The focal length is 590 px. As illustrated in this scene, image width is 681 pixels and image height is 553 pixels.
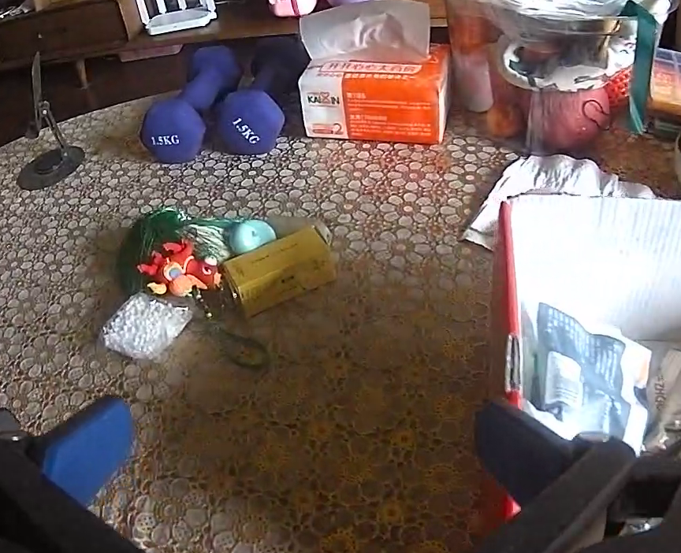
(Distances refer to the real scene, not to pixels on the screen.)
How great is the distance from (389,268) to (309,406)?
4.93 inches

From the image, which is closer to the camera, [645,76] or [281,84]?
[645,76]

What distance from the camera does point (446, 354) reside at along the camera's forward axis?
0.36m

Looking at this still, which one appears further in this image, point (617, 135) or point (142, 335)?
point (617, 135)

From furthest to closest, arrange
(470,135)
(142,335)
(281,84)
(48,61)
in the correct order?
(48,61), (281,84), (470,135), (142,335)

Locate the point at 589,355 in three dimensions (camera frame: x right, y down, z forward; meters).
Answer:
(0.132, 0.042, 0.289)

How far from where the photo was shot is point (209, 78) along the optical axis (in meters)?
0.59

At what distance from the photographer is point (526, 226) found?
11.94 inches

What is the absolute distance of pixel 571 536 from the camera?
0.212 ft

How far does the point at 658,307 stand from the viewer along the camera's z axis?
1.061 feet

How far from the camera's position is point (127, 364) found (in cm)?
38.3

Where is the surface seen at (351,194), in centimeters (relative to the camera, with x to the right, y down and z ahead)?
(0.9, -6.9, 49.0)

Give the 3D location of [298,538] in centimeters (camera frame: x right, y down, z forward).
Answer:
(-2.1, 13.8, 28.7)

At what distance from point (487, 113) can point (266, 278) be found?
0.929 feet

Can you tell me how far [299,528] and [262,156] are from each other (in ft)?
1.18

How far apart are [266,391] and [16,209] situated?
0.37 m

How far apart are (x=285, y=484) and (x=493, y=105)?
38.0 centimetres

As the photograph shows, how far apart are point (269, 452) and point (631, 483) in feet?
0.89

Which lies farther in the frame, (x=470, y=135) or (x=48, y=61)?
(x=48, y=61)

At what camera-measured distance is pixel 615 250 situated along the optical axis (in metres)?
0.30

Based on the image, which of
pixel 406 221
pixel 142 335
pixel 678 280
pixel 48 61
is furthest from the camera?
pixel 48 61

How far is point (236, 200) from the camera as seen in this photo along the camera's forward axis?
501mm

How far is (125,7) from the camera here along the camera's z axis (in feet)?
5.43
